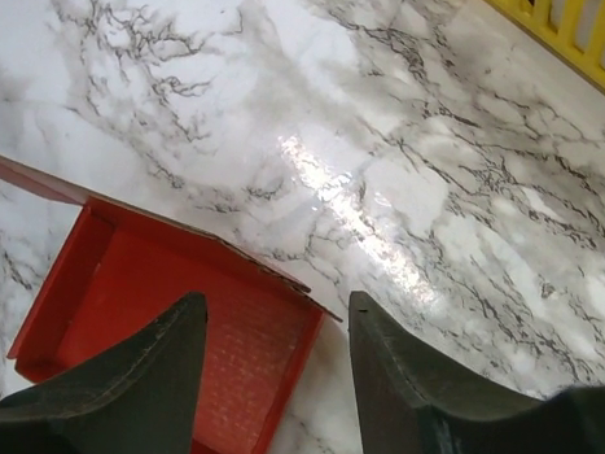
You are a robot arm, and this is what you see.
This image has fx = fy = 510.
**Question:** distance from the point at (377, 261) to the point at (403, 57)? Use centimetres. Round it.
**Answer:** 11 cm

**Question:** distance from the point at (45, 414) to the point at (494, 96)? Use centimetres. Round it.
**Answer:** 23 cm

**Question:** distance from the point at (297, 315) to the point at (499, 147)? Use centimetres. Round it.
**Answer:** 12 cm

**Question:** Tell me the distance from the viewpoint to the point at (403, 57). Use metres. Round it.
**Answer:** 0.26 m

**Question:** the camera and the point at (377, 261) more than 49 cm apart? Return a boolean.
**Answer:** false

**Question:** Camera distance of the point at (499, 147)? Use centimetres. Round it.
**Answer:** 23 cm

